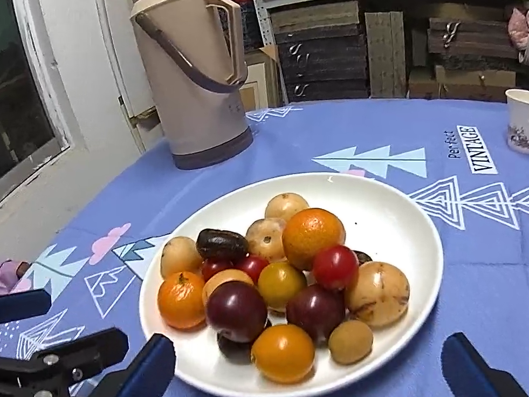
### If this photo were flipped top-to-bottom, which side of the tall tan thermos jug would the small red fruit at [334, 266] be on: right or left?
Right

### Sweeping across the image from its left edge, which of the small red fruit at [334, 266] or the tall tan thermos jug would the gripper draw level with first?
The tall tan thermos jug

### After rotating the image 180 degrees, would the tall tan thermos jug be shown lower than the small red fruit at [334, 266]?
Yes

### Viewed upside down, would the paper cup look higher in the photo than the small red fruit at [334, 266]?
No

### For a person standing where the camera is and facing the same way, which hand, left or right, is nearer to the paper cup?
Right

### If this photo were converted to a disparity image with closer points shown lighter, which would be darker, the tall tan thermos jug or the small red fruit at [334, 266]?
The tall tan thermos jug

